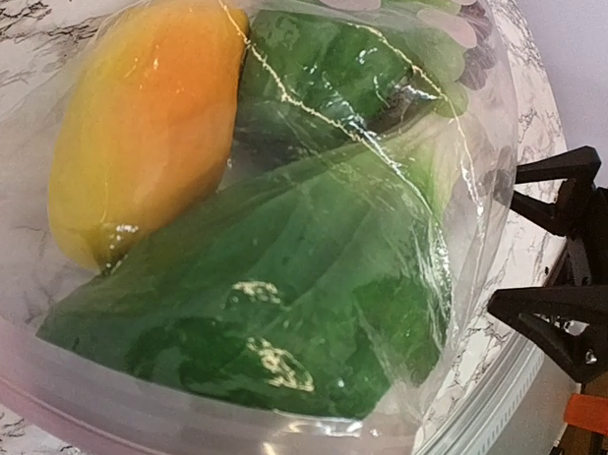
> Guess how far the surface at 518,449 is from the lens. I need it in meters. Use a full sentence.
From the viewpoint of this photo, the surface at 518,449 is 0.348 meters away.
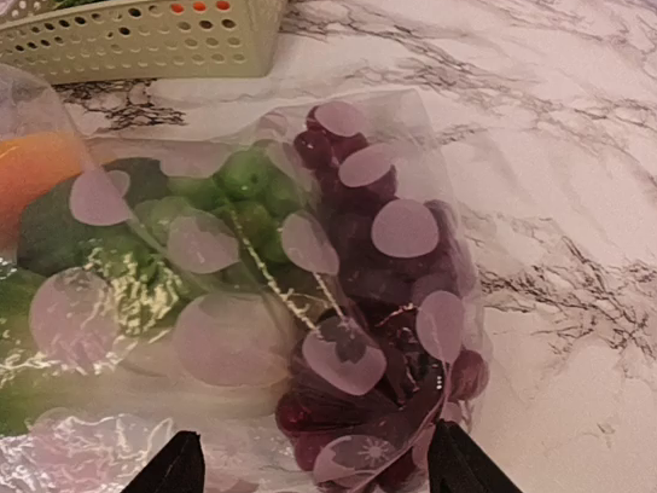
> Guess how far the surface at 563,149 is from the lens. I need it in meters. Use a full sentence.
From the viewpoint of this photo, the surface at 563,149 is 0.248 meters away.
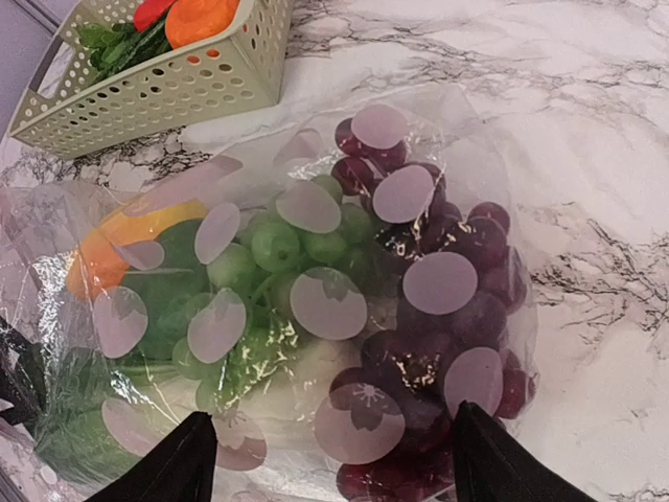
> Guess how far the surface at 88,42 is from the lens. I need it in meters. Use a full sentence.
From the viewpoint of this photo, the surface at 88,42 is 0.309 meters away.
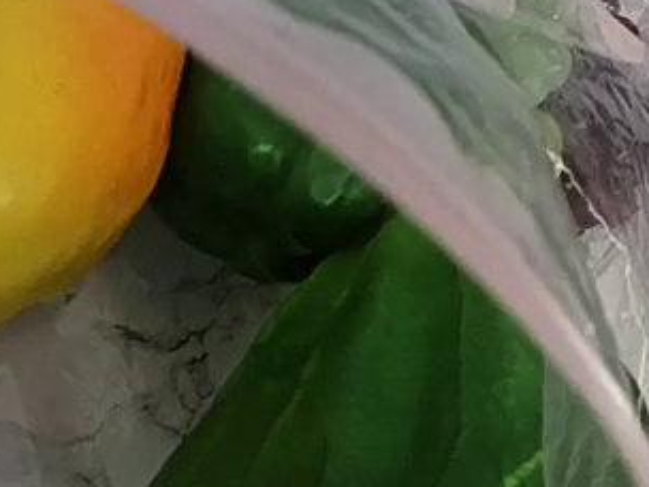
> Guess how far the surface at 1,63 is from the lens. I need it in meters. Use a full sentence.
From the viewpoint of this photo, the surface at 1,63 is 0.119 meters away.
